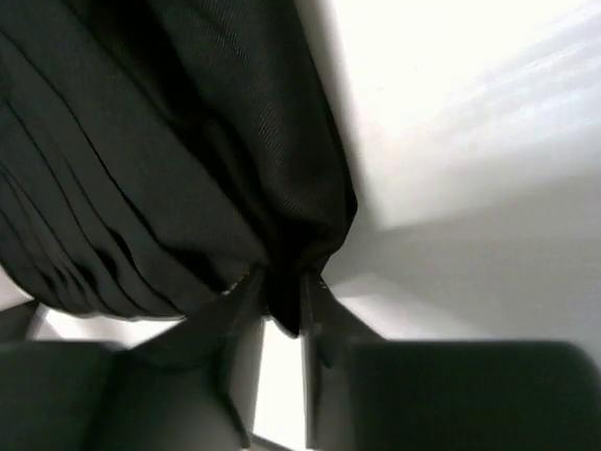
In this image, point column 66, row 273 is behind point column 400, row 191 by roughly 16.6 centimeters.
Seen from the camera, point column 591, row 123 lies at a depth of 8.6 centimeters.
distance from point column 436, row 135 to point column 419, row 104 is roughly 0.9 centimeters
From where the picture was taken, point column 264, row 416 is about 30.9 centimeters away.
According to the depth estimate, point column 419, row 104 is 10.6 centimeters from the camera.
